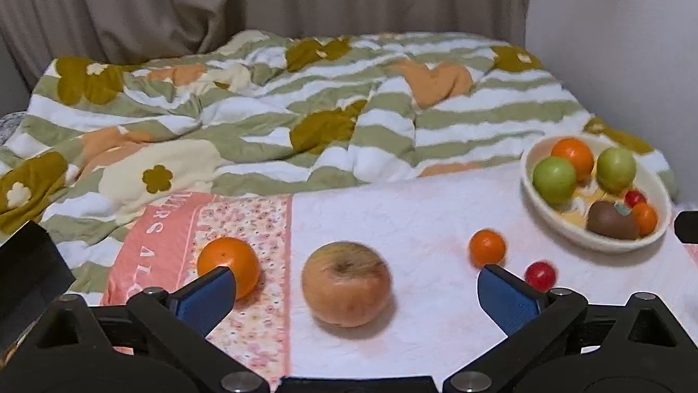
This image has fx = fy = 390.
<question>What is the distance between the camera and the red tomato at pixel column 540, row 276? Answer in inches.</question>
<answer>Approx. 12.4 in.</answer>
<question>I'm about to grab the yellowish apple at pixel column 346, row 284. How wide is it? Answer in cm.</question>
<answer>Approx. 6.9 cm.</answer>
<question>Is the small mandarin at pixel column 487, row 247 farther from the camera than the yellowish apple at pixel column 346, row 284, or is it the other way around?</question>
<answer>The small mandarin.</answer>
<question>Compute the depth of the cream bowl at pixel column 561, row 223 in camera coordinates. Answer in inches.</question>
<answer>Approx. 13.6 in.</answer>
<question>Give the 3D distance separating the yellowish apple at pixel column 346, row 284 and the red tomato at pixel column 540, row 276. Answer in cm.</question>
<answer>Approx. 17.6 cm.</answer>
